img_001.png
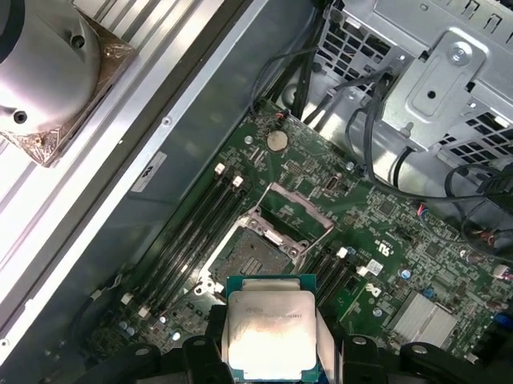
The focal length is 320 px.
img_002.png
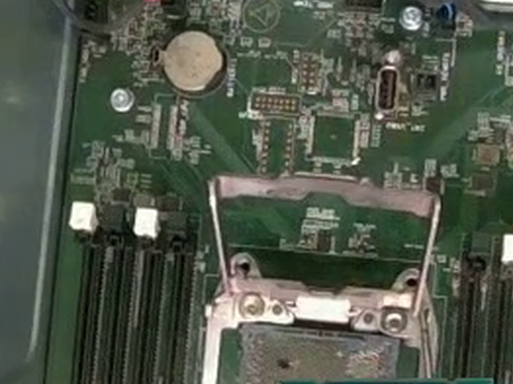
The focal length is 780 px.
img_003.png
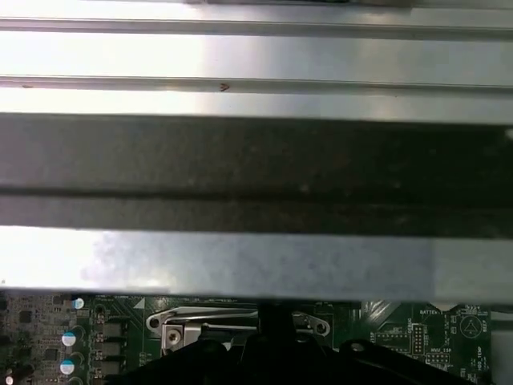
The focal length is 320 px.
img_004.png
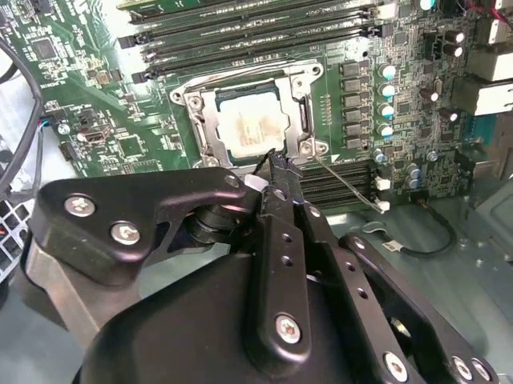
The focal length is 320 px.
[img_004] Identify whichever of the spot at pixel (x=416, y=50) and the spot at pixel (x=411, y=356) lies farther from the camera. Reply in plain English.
As for the spot at pixel (x=416, y=50) and the spot at pixel (x=411, y=356), the farther away is the spot at pixel (x=416, y=50).
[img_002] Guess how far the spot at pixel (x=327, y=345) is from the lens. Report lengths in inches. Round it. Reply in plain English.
Along the camera's viewing axis, the spot at pixel (x=327, y=345) is 10 inches out.
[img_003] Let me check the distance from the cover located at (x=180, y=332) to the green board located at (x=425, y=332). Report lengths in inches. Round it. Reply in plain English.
Between the cover located at (x=180, y=332) and the green board located at (x=425, y=332), the distance is 5 inches.
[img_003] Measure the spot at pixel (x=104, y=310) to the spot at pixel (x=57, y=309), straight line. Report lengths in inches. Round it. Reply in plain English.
The vector from the spot at pixel (x=104, y=310) to the spot at pixel (x=57, y=309) has a length of 1 inch.
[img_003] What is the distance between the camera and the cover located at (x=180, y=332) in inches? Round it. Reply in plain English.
As far as I can tell, the cover located at (x=180, y=332) is 7 inches from the camera.
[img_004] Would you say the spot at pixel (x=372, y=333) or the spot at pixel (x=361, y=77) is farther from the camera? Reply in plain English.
Of the spot at pixel (x=372, y=333) and the spot at pixel (x=361, y=77), the one sitting further away is the spot at pixel (x=361, y=77).
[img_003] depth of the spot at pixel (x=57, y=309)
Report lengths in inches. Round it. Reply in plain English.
The z-distance from the camera to the spot at pixel (x=57, y=309) is 7 inches.
